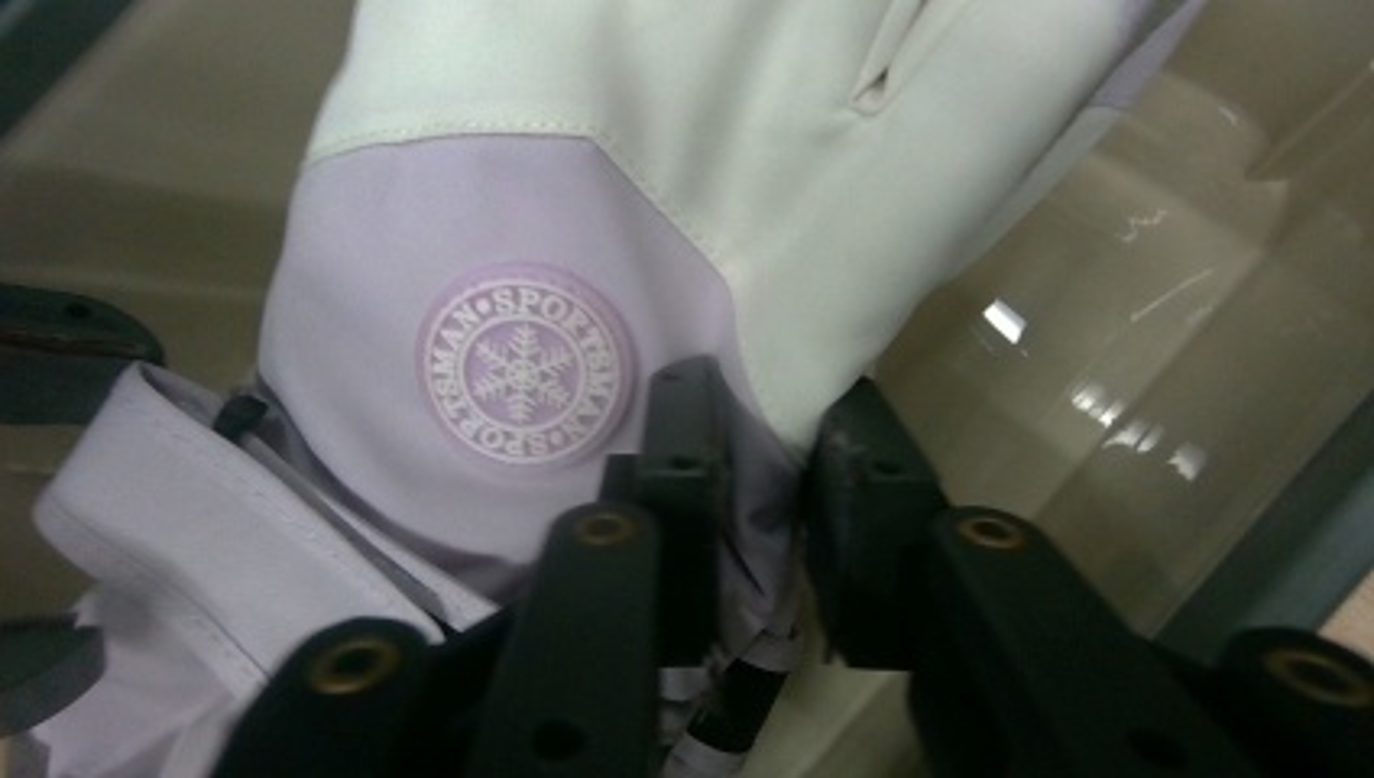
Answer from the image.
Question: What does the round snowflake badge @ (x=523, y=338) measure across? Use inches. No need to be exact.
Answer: 1 inch

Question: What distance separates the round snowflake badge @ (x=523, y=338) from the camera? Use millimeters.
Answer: 81 millimeters

